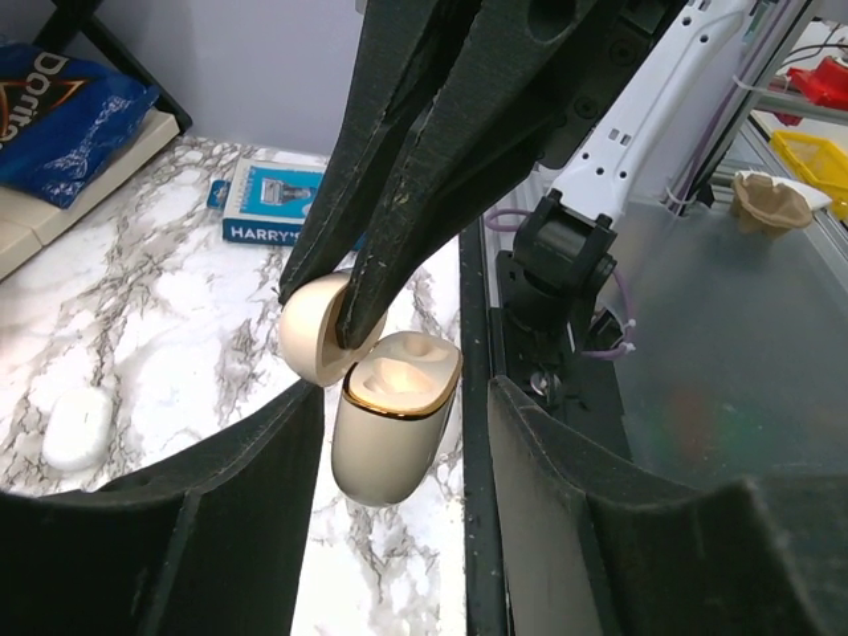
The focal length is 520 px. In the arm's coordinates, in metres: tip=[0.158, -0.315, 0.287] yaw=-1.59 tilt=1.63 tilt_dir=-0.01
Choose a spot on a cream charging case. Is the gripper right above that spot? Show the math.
Cream charging case: at (399, 391)
Spot straight below the gripper: (405, 389)
Error right in the picture ≈ -0.004 m
Error up in the picture ≈ -0.021 m
Picture right, in the arm's axes = (cos(yaw), sin(yaw)) = (cos(-1.59), sin(-1.59)) = (-0.019, -1.000)
Picture up, in the arm's axes = (-sin(yaw), cos(yaw)) = (1.000, -0.019)
Move = error right * picture right + error up * picture up = -0.004 * (-0.019, -1.000) + (-0.021) * (1.000, -0.019) = (-0.021, 0.004) m
New position = tip + move = (0.158, -0.315) + (-0.021, 0.004) = (0.137, -0.311) m
Length of the move = sqrt((-0.021)^2 + 0.004^2) = 0.021 m
Lined up (within 0.02 m)? 0.021 >= 0.02, so no
